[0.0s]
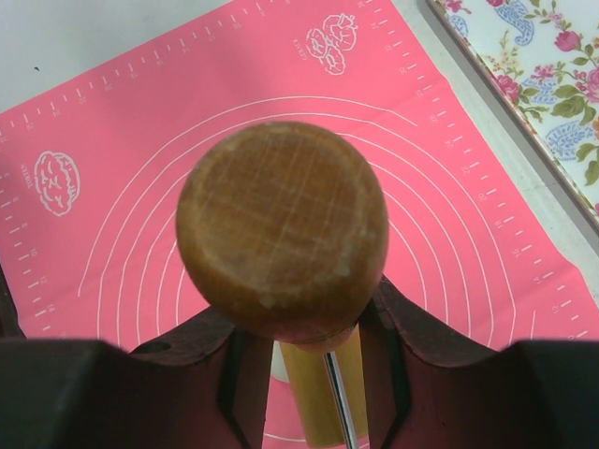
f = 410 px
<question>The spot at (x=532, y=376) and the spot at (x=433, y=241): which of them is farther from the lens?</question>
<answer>That would be the spot at (x=433, y=241).</answer>
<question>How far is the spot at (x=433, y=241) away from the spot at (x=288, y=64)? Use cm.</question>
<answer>Estimated: 15.0 cm.</answer>
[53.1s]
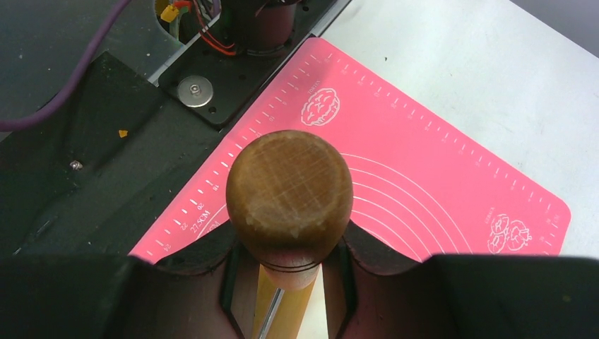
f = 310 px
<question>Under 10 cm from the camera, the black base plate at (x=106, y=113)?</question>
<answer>Nope.</answer>
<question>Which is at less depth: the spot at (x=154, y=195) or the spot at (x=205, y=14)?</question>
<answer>The spot at (x=154, y=195) is nearer the lens.</answer>
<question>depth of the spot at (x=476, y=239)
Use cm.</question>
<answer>26.7 cm or so.</answer>
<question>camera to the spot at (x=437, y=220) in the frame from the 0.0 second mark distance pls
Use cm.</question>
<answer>Its depth is about 23.9 cm.</answer>
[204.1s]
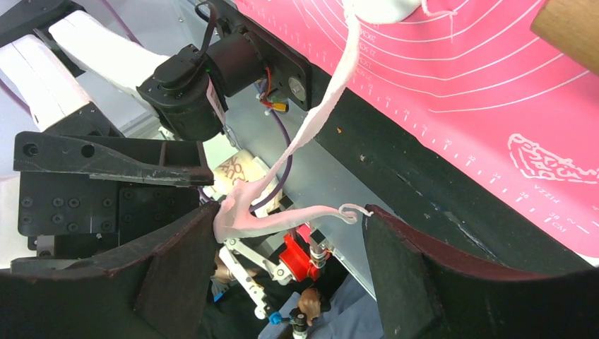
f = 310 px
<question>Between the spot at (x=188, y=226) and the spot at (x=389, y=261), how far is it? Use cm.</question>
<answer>It's about 7.0 cm.</answer>
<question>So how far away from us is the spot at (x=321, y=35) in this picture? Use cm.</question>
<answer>Looks like 26.8 cm.</answer>
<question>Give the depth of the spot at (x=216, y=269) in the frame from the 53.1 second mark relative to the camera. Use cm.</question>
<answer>The camera is 6.7 cm from the spot at (x=216, y=269) in the frame from the 53.1 second mark.</answer>
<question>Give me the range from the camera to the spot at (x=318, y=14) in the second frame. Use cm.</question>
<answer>The depth is 30.6 cm.</answer>
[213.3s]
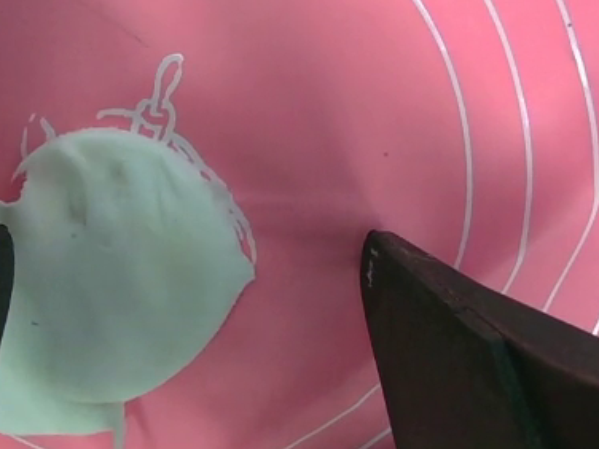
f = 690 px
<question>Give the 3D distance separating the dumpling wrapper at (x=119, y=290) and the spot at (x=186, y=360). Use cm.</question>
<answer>Just about 2.2 cm.</answer>
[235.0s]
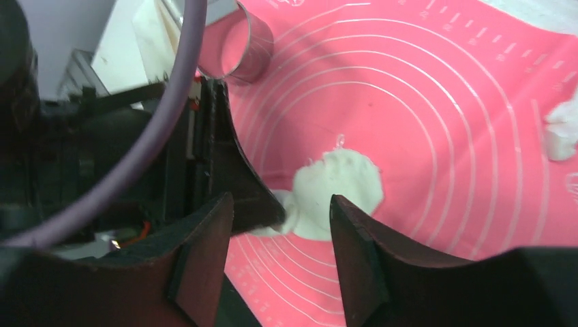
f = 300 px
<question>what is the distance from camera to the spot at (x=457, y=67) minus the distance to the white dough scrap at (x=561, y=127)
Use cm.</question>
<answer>That's about 3.5 cm.</answer>
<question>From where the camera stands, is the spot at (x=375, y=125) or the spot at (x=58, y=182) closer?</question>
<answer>The spot at (x=58, y=182), I think.</answer>
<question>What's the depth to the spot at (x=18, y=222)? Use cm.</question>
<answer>It's about 13.7 cm away.</answer>
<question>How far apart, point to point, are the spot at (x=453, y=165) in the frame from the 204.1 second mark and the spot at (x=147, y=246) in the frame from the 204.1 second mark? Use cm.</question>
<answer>I'd say 22.3 cm.</answer>
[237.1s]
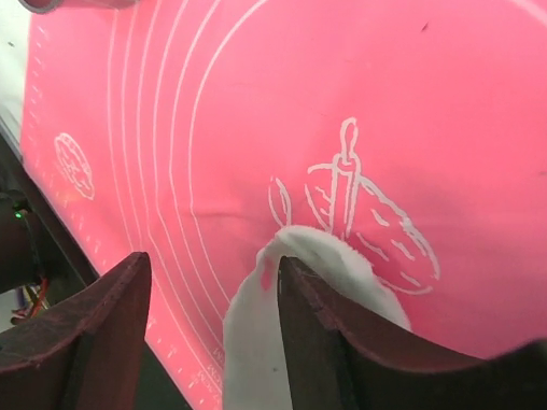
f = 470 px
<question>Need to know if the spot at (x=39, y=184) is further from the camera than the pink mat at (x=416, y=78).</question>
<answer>Yep.</answer>
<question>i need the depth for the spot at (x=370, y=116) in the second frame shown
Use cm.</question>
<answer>Roughly 28.7 cm from the viewpoint.</answer>
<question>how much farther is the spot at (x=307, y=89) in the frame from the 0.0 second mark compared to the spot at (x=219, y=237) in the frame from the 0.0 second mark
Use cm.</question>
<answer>It's 20.4 cm deeper.</answer>
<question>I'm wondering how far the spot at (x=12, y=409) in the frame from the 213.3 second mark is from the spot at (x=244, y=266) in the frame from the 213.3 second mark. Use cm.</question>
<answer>Around 7.0 cm.</answer>
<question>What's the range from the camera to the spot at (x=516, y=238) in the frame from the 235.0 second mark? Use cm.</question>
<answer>Its depth is about 17.3 cm.</answer>
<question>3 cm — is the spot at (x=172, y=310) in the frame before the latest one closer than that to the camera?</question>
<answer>Nope.</answer>
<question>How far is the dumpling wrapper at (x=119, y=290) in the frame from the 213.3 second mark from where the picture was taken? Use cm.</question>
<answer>The dumpling wrapper at (x=119, y=290) in the frame from the 213.3 second mark sits about 15.6 cm away.</answer>
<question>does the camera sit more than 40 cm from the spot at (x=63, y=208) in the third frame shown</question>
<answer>Nope.</answer>
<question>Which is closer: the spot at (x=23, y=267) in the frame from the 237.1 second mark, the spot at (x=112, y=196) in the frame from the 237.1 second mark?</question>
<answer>The closer one is the spot at (x=112, y=196) in the frame from the 237.1 second mark.</answer>
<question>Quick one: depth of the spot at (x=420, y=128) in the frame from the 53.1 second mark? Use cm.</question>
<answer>That's 29.1 cm.</answer>
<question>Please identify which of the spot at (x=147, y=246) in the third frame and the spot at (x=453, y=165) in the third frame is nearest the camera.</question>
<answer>The spot at (x=147, y=246) in the third frame is the nearer one.</answer>
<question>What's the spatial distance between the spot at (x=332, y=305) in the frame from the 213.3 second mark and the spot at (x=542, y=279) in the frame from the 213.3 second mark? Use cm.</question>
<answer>My estimate is 4.5 cm.</answer>
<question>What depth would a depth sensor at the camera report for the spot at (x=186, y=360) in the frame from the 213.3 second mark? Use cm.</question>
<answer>16.2 cm.</answer>
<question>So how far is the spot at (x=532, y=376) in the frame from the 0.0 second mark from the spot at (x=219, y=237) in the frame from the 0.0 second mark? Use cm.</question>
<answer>Roughly 4.4 cm.</answer>
